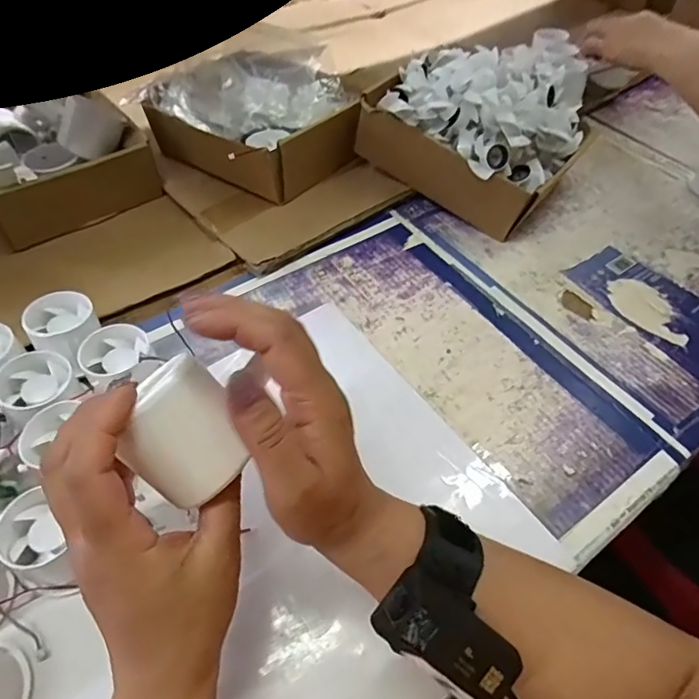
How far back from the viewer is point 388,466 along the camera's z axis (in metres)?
0.383

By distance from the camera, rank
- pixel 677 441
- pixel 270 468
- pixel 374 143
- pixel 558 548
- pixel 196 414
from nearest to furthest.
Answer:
pixel 270 468
pixel 196 414
pixel 558 548
pixel 677 441
pixel 374 143

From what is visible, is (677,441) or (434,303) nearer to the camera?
(677,441)

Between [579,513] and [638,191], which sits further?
[638,191]

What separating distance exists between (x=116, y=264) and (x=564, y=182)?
1.750 ft

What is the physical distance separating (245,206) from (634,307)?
1.401 feet

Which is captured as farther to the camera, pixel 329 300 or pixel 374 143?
pixel 374 143

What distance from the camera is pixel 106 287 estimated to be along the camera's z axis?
0.482 metres

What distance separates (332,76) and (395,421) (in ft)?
1.436

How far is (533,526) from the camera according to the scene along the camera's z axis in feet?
1.146

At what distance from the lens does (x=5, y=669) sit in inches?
11.22

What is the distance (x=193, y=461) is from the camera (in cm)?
23.7

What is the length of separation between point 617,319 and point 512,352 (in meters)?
0.118

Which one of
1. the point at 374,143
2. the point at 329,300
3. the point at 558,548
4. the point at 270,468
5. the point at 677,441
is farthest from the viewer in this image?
the point at 374,143

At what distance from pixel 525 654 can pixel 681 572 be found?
83.6cm

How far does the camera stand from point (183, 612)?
21.5 centimetres

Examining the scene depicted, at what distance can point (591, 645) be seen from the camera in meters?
0.261

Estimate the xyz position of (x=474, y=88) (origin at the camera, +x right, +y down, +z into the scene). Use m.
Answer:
(0.124, -0.258, 0.491)

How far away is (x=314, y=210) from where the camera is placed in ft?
1.781

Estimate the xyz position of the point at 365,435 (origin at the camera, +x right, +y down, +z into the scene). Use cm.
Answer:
(1.3, 6.8, 39.6)

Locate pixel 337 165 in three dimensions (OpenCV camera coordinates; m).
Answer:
(-0.014, -0.215, 0.580)

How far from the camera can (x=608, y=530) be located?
1.159 ft
